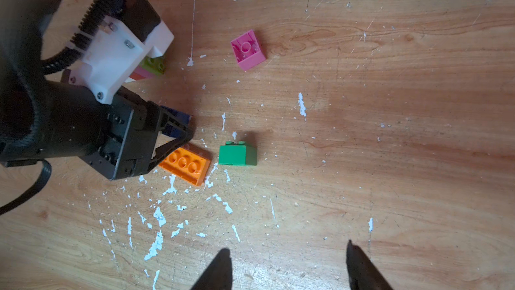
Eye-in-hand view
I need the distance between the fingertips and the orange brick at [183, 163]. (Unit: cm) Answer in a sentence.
Measured from the fingertips, the orange brick at [183, 163] is 22.6 cm away.
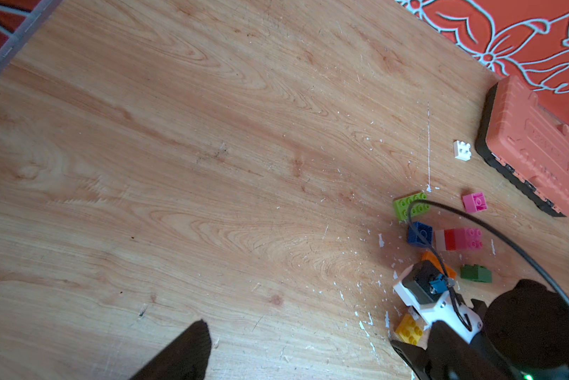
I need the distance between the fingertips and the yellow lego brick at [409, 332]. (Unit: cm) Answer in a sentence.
Measured from the fingertips, the yellow lego brick at [409, 332] is 29.5 cm away.
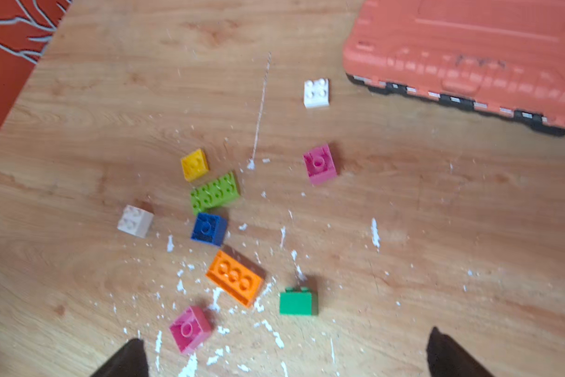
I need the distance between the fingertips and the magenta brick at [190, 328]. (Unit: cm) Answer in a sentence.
Measured from the fingertips, the magenta brick at [190, 328] is 29.0 cm away.
